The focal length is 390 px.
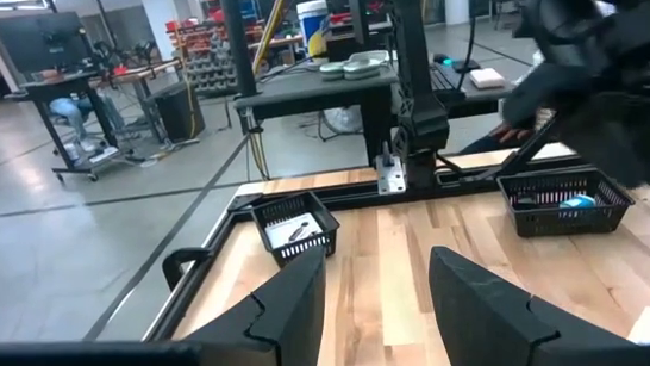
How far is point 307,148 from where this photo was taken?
2.993 meters

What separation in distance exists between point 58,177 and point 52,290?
2.009m

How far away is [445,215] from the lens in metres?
0.581

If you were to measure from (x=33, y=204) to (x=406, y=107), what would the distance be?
3.433 meters

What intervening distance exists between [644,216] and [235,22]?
0.865m

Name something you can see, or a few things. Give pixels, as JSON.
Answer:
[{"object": "bin", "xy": [298, 229]}]

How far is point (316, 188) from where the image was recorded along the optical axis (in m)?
0.719

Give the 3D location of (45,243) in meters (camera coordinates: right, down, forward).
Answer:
(-1.712, 0.374, 2.423)

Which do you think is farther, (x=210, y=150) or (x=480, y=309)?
(x=210, y=150)

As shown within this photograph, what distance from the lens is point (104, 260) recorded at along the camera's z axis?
211.6 cm

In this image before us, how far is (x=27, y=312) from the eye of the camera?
1820 millimetres

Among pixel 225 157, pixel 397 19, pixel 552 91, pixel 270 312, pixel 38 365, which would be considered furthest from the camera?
pixel 225 157

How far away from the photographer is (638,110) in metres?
0.278

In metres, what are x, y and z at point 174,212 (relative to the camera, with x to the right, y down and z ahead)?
(-0.951, 0.190, 2.483)

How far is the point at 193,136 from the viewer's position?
146.29 inches

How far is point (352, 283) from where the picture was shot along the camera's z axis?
1.585 ft

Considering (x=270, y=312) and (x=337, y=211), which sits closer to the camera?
(x=270, y=312)

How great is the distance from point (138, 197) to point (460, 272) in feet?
9.996
